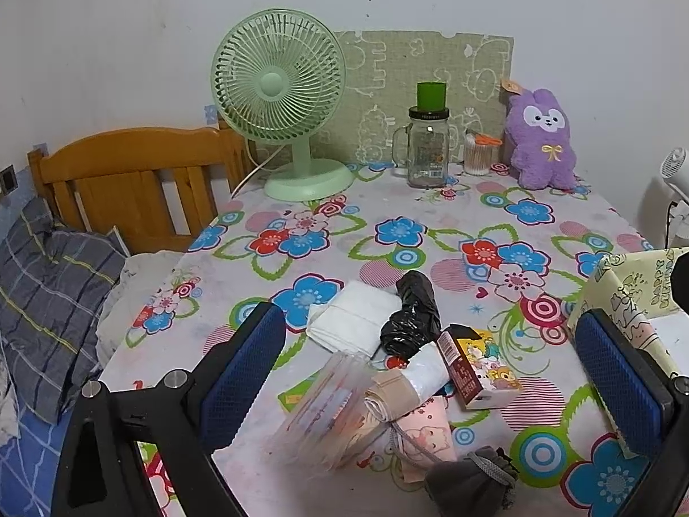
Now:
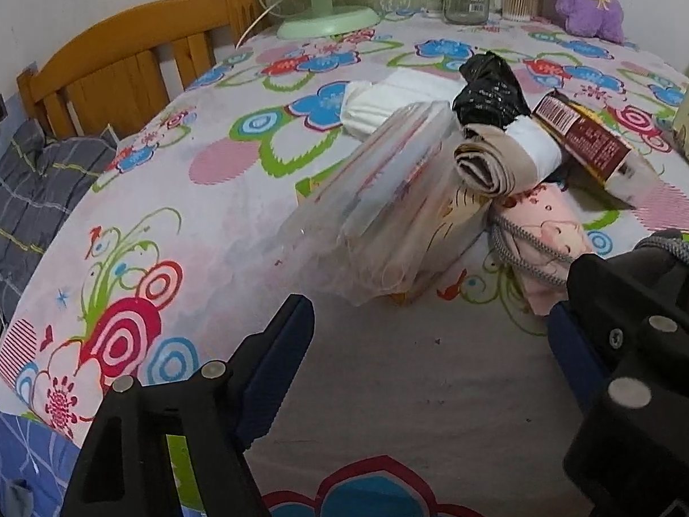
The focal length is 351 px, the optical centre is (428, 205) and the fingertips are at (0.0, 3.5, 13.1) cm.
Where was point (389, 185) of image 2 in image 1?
[325, 421]
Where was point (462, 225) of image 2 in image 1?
[369, 432]
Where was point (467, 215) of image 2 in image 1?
[373, 426]
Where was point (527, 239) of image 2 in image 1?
[408, 439]
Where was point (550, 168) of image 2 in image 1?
[434, 390]
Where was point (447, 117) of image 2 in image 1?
[362, 368]
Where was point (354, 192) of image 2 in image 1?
[307, 425]
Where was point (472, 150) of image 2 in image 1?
[373, 395]
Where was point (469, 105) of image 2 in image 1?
[390, 336]
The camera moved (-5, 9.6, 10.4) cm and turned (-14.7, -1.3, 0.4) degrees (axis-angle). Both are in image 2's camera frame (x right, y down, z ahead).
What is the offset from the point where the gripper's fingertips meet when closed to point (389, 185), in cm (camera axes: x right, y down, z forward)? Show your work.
Same point in image 1: (325, 421)
Lens distortion: too large to triangulate
Depth by eye ≈ 12.0 cm
Right of the camera = (x - centre x) · depth / focal length = (389 - 428) · 12.0 / 351 = -1.3 cm
Down from the camera = (y - centre y) · depth / focal length = (185 - 205) · 12.0 / 351 = -0.7 cm
From the fingertips = (right, down, depth) - fingertips = (-1.3, -0.7, 12.0) - (0.0, 3.5, 13.1) = (-1.3, -4.2, -1.1) cm
Between the fingers? no
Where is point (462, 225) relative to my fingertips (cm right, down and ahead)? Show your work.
Same point in image 1: (369, 432)
Lens distortion: too large to triangulate
Depth by eye ≈ 13.8 cm
Right of the camera = (x - centre x) · depth / focal length = (462 - 428) · 13.8 / 351 = 1.3 cm
Down from the camera = (y - centre y) · depth / focal length = (225 - 205) · 13.8 / 351 = 0.8 cm
From the fingertips = (right, down, depth) - fingertips = (1.3, 0.8, 13.8) - (0.0, 3.5, 13.1) = (1.3, -2.7, 0.7) cm
Between the fingers? no
